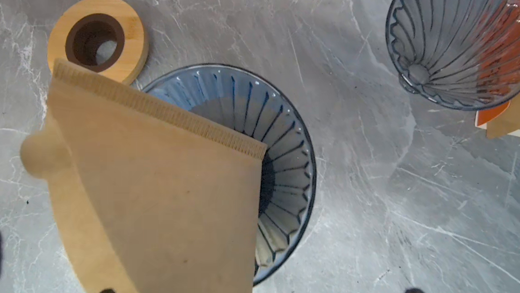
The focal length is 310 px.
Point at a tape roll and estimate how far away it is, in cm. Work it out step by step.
Pixel: (100, 24)
Edge pixels: (53, 28), (147, 45)
Size in pixels = √((147 - 53)² + (45 - 28)²) = 96 px
Real size ≈ 10.0 cm
Depth = focal length · real size / size in pixels = 310 · 10.0 / 96 = 32.3 cm
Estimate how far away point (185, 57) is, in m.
0.327
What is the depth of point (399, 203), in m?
0.287
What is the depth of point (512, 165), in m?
0.289
